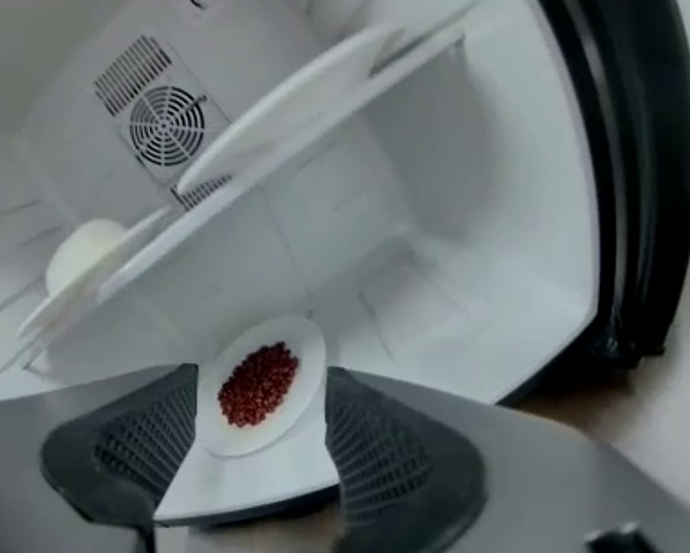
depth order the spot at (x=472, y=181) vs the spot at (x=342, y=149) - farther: the spot at (x=342, y=149)
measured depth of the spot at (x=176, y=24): 169 millimetres
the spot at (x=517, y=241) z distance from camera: 195 millimetres
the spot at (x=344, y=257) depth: 322 millimetres
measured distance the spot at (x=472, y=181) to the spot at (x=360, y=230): 141 millimetres
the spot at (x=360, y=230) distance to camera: 313 millimetres
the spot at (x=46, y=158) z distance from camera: 174 millimetres
